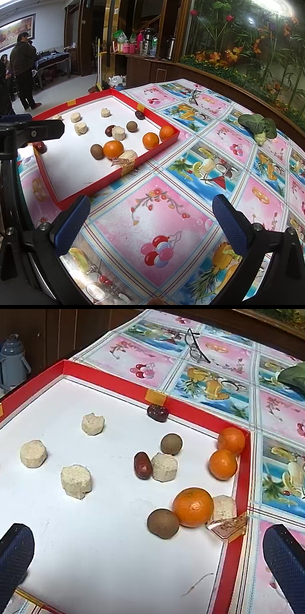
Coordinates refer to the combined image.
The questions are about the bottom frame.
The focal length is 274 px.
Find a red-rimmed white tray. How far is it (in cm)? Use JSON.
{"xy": [123, 575], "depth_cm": 17.9}
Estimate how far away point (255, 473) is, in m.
0.29
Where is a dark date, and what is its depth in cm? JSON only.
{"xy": [157, 413], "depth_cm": 30.8}
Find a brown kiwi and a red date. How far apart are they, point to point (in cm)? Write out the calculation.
Brown kiwi: at (162, 523), depth ≈ 20.0 cm
Red date: at (142, 464), depth ≈ 24.1 cm
Difference across the image ≈ 4.5 cm
Depth difference = 24.1 - 20.0 = 4.1 cm
Distance = √(difference across the image² + depth difference²) = √(4.5² + 4.1²) = 6.1 cm
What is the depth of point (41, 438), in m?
0.25
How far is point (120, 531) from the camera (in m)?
0.20
